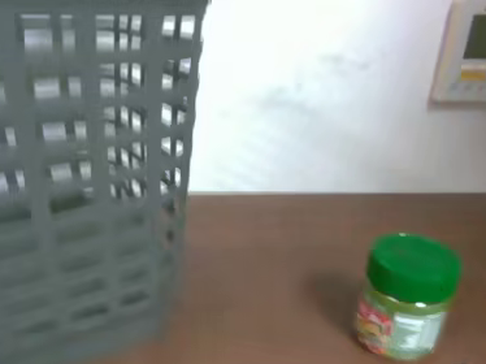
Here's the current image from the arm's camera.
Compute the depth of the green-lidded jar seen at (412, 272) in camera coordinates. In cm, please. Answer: 30.5
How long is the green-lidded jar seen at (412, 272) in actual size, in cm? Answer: 9.9
